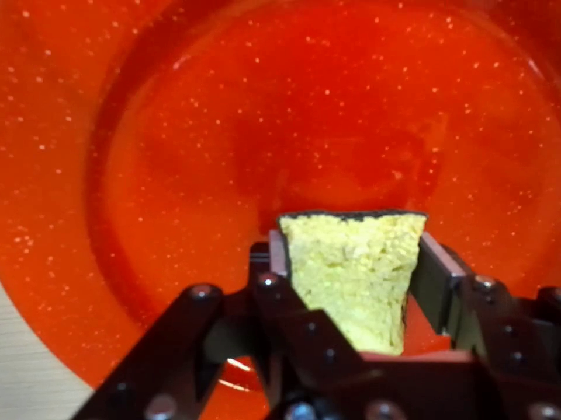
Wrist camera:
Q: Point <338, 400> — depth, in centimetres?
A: 8
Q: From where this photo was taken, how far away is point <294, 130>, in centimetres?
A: 15
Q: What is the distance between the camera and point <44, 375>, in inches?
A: 9
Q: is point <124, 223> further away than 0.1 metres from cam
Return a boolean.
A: True
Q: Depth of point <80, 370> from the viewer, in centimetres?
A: 19
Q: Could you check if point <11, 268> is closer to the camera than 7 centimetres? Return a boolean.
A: False
